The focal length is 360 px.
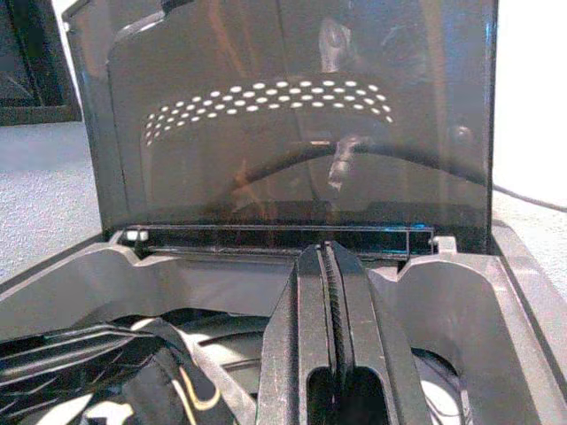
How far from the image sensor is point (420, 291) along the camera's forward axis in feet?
0.898

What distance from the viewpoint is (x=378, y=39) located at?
10.88 inches

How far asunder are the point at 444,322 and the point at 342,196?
5.26 inches

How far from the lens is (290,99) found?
31.6cm

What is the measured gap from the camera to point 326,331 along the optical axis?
0.072 m

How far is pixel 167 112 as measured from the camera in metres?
0.362

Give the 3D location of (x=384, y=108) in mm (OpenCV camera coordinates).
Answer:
(83, -83, 291)

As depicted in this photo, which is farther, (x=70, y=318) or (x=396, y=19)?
(x=70, y=318)

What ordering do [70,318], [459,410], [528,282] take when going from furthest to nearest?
[70,318], [459,410], [528,282]

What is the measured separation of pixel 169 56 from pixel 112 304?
0.864 ft

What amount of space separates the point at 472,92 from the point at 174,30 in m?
0.271

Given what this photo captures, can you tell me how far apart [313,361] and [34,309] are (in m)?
0.355

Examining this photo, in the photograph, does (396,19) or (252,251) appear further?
(252,251)

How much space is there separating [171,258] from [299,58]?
23.5 centimetres

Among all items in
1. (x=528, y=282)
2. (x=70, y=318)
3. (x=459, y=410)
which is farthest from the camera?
(x=70, y=318)

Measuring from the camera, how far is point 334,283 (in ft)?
0.271

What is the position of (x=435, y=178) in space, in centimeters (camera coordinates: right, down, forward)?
(12.6, -2.6, 29.6)

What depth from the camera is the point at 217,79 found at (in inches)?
13.21

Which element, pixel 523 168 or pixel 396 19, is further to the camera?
pixel 523 168

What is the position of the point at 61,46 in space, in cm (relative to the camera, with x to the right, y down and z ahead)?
(-32.8, -24.1, 52.3)

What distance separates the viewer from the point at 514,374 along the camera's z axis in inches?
7.43

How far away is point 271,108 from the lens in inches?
12.78

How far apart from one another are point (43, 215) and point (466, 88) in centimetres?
55.6
